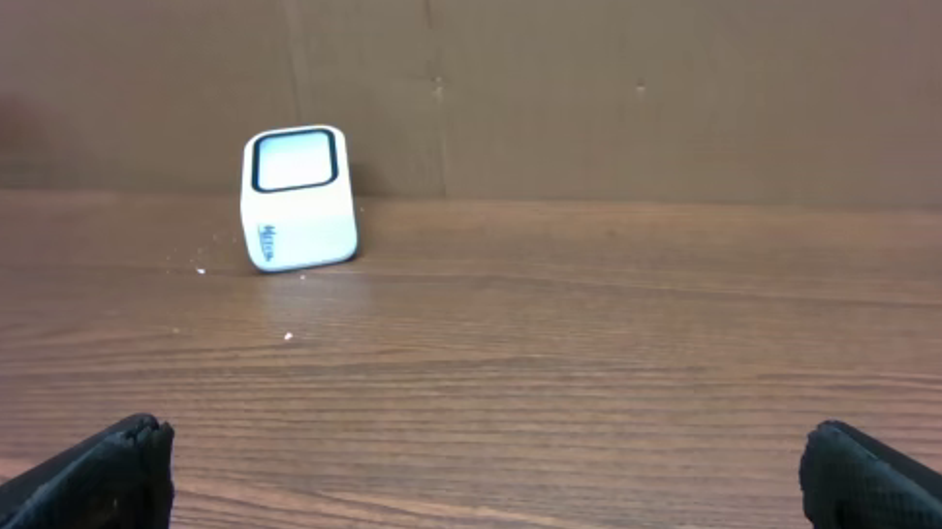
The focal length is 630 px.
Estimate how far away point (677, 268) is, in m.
0.50
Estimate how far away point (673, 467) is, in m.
0.32
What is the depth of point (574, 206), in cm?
62.1
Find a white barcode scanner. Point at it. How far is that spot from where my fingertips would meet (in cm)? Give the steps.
Where the fingertips would meet: at (500, 451), depth: about 9.5 cm
White barcode scanner: at (299, 214), depth: about 50.9 cm
Forward = object depth - fingertip depth = 50.9 - 9.5 = 41.4 cm
Right of the fingertips: about -16.4 cm
Down from the fingertips: about -4.0 cm
Total distance = sqrt(forward^2 + right^2 + down^2) = sqrt(41.4^2 + (-16.4)^2 + (-4.0)^2) = 44.7 cm
